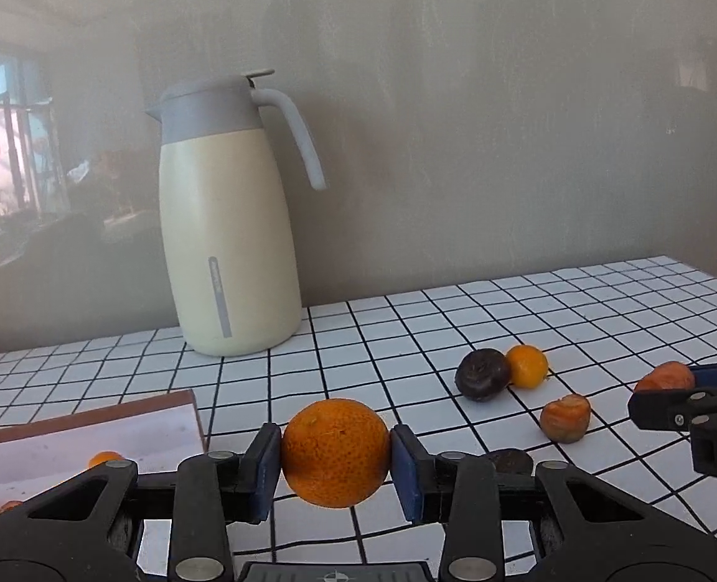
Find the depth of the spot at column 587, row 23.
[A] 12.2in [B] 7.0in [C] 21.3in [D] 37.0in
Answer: C
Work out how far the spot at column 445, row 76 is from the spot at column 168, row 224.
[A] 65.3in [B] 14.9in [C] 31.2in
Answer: B
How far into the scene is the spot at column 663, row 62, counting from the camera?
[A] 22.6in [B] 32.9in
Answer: A
